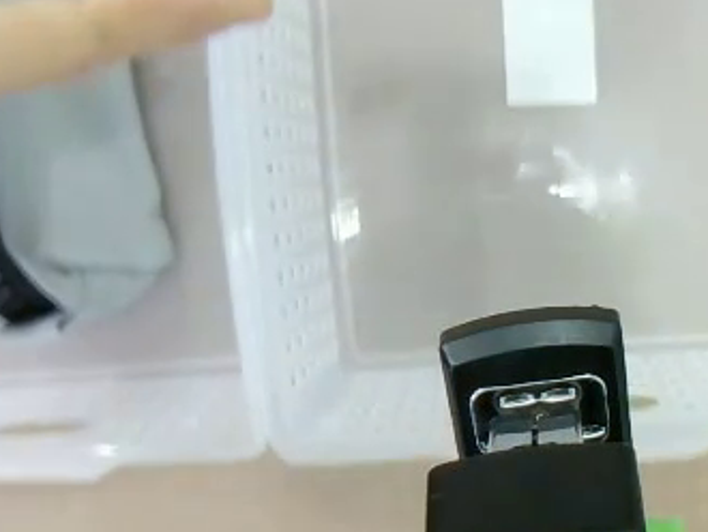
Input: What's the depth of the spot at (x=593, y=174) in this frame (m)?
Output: approximately 0.296 m
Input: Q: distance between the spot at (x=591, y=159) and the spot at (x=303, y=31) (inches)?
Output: approximately 4.9 in
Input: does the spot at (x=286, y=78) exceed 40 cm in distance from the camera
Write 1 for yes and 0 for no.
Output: 0
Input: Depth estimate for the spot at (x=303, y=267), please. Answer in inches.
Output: approximately 11.2 in
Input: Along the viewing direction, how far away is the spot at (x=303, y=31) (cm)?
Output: approximately 29.8 cm
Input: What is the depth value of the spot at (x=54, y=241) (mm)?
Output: approximately 276 mm
